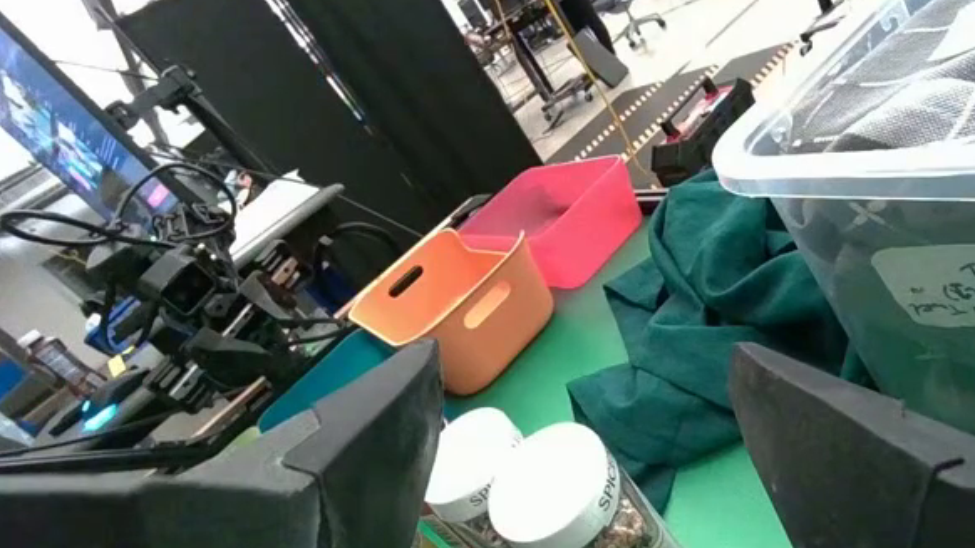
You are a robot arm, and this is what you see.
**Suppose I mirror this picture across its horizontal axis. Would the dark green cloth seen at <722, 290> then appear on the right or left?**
right

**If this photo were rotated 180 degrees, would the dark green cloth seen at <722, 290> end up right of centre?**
no

